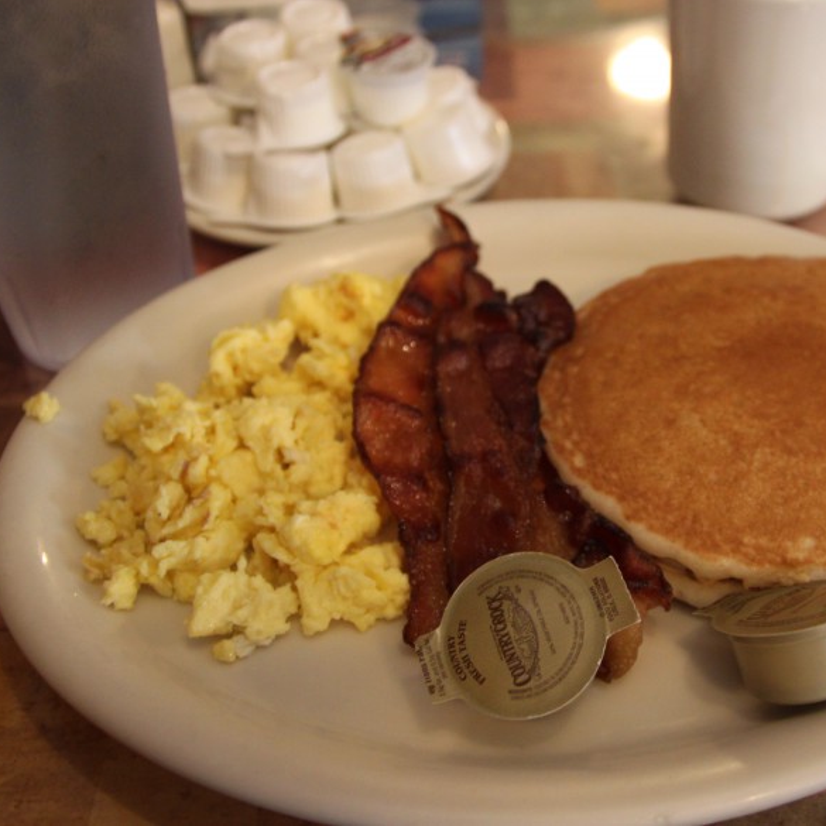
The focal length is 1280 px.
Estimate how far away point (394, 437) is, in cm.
34.8
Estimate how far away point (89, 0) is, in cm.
35.8
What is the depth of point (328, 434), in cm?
35.4
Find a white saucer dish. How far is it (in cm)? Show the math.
Position in the image: (410, 204)
Edges: (199, 232), (509, 160)
Apparent size = √((509 − 199)² + (232 − 160)²) = 318 px
True size ≈ 11.1 cm
Depth = focal length × true size ÷ apparent size = 1280 × 11.1 ÷ 318 = 44.7 cm
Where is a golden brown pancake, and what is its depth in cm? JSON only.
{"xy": [791, 422], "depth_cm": 34.0}
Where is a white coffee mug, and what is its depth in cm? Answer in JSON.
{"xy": [778, 61], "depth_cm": 43.3}
